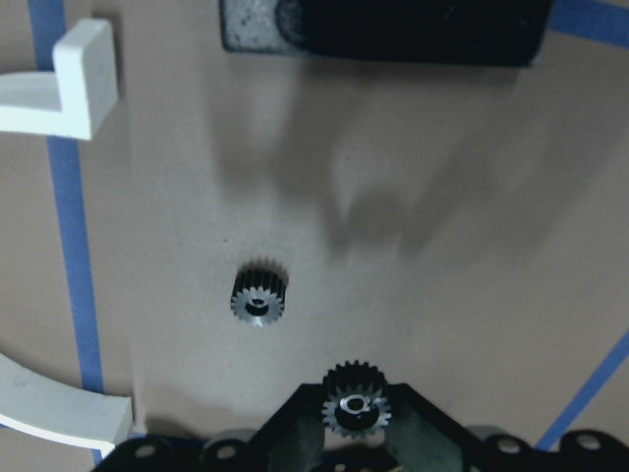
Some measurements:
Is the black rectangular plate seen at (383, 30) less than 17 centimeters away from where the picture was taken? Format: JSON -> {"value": true}
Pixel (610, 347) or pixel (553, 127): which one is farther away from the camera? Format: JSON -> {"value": "pixel (610, 347)"}
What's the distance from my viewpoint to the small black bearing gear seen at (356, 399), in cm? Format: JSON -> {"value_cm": 13.9}
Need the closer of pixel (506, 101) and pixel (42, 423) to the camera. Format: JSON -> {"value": "pixel (506, 101)"}
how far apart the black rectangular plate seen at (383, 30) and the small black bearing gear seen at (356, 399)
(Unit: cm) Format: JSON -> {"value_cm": 10.7}
